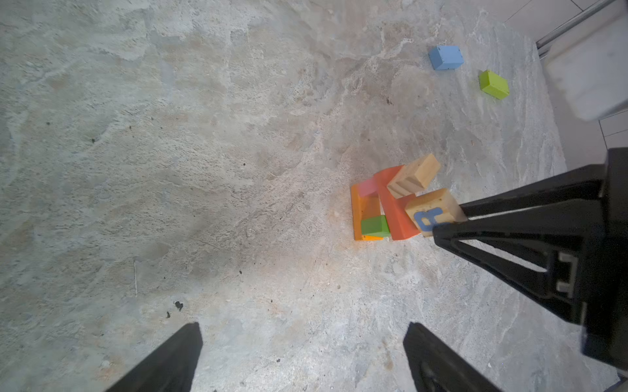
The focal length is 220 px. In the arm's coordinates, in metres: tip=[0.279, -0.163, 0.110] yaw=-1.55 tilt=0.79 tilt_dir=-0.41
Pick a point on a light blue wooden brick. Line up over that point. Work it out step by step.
Light blue wooden brick: at (445, 56)
Where the gripper would land: (253, 300)
Gap right in the image ≈ 0.283 m
Gap up in the image ≈ 0.327 m
Image right, in the arm's axes = (cos(yaw), sin(yaw)) = (cos(-1.55), sin(-1.55)) = (0.021, -1.000)
Image up, in the arm's axes = (-sin(yaw), cos(yaw)) = (1.000, 0.021)
Move = gap right · image right + gap up · image up = 0.283 · (0.021, -1.000) + 0.327 · (1.000, 0.021) = (0.333, -0.276) m
Target = tip + move = (0.279, -0.163) + (0.333, -0.276) = (0.612, -0.439) m
Distance to move = √(0.333² + (-0.276)²) = 0.433 m
Lined up already (within 0.02 m)? 0.433 ≥ 0.02, so no
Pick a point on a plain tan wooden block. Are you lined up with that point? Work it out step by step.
Plain tan wooden block: at (413, 178)
Where the gripper would land: (253, 300)
Gap right in the image ≈ 0.099 m
Gap up in the image ≈ 0.086 m
Image right, in the arm's axes = (cos(yaw), sin(yaw)) = (cos(-1.55), sin(-1.55)) = (0.021, -1.000)
Image up, in the arm's axes = (-sin(yaw), cos(yaw)) = (1.000, 0.021)
Move = gap right · image right + gap up · image up = 0.099 · (0.021, -1.000) + 0.086 · (1.000, 0.021) = (0.088, -0.097) m
Target = tip + move = (0.279, -0.163) + (0.088, -0.097) = (0.367, -0.260) m
Distance to move = √(0.088² + (-0.097)²) = 0.131 m
Lined up (within 0.02 m)? 0.131 ≥ 0.02, so no
